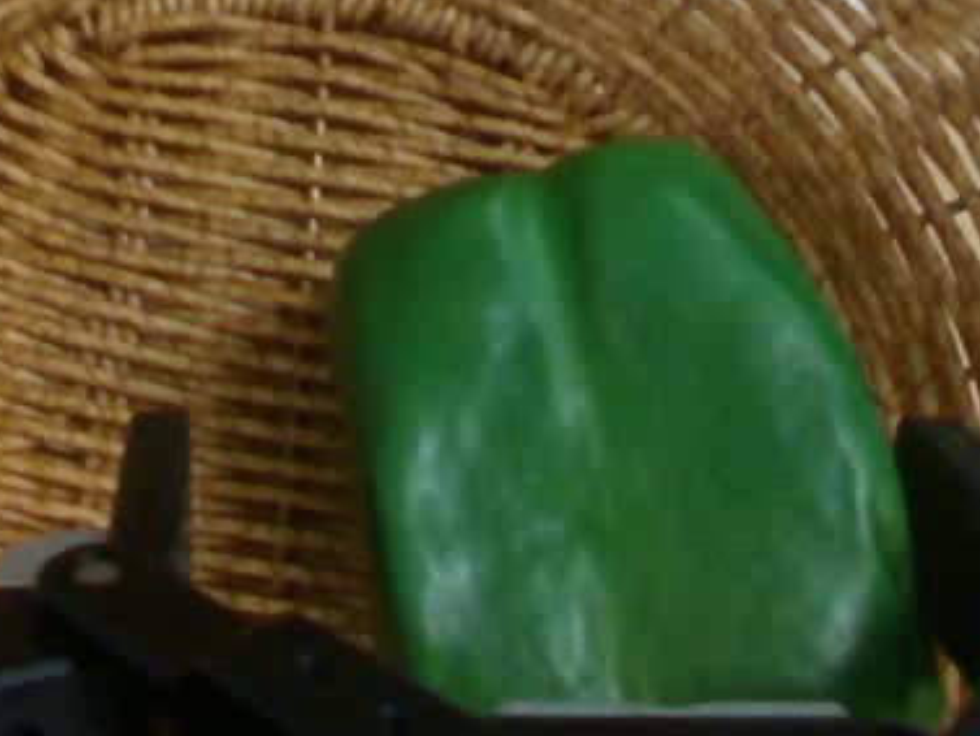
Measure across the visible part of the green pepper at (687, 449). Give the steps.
Actual span ~ 5.8 cm
Edges: (370, 513), (880, 411)
Span in the image = sqrt((880 - 370)**2 + (513 - 411)**2) = 520 px
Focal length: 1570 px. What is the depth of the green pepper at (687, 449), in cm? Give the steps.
Depth = focal length * actual span / span in the image = 1570 * 5.8 / 520 = 17.5 cm
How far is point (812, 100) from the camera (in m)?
0.234
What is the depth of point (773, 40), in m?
0.234
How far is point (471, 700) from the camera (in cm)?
17.1
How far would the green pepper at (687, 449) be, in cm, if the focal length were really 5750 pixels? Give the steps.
Depth = focal length * actual span / span in the image = 5750 * 5.8 / 520 = 64.1 cm
